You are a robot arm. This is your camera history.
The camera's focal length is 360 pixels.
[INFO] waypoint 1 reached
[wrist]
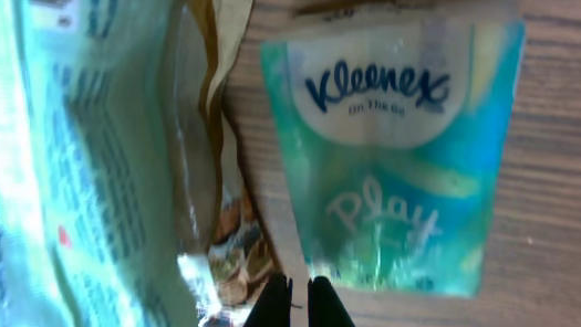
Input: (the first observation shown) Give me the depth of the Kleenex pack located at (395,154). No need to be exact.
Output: Approximately 8 centimetres.
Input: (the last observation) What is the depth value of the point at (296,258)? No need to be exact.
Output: About 15 centimetres from the camera.
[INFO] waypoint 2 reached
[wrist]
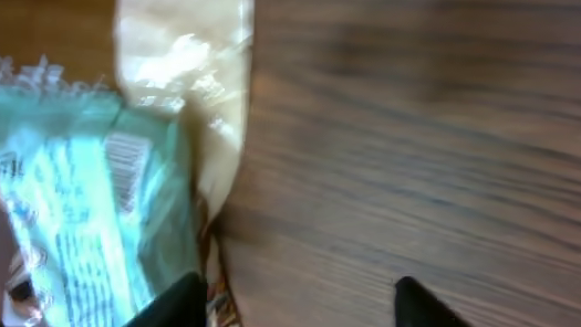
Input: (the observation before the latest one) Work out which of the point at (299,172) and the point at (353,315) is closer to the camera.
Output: The point at (299,172) is in front.
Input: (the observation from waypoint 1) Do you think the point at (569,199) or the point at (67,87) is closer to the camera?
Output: The point at (67,87), by the look of it.
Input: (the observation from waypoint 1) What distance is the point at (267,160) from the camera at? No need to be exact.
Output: Close to 12 centimetres.
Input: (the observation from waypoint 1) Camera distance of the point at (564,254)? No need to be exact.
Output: Depth: 11 centimetres.
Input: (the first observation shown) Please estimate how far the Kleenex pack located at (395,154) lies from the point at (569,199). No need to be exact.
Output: Close to 6 centimetres.
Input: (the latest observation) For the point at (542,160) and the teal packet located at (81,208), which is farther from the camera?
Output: The teal packet located at (81,208) is further.
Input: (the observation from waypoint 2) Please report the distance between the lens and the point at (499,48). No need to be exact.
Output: About 10 centimetres from the camera.
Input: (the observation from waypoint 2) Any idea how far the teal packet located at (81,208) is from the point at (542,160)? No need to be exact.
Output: It's about 15 centimetres.
